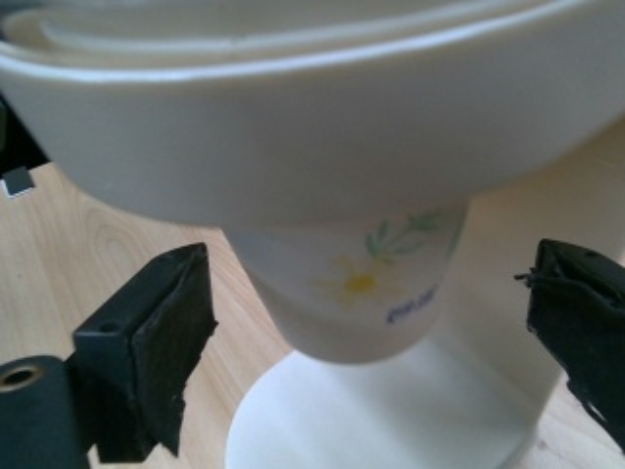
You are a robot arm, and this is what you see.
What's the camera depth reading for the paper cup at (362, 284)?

about 8 cm

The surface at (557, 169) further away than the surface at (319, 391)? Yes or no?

no

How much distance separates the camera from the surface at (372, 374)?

about 20 cm

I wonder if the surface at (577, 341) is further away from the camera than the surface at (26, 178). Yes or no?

no

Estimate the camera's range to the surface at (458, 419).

about 18 cm

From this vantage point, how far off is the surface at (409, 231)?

about 7 cm

